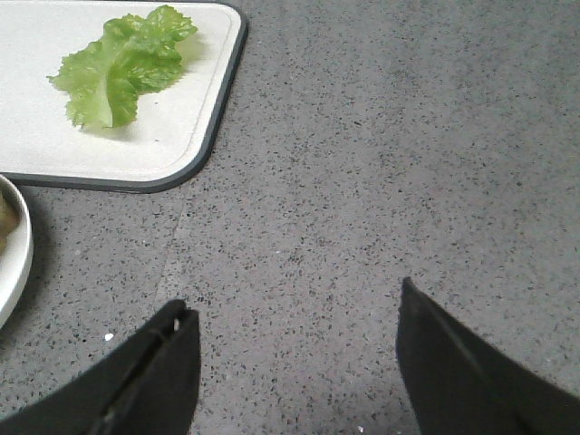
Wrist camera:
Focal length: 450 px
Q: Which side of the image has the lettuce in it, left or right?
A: Left.
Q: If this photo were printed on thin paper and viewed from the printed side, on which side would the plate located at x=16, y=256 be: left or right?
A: Left.
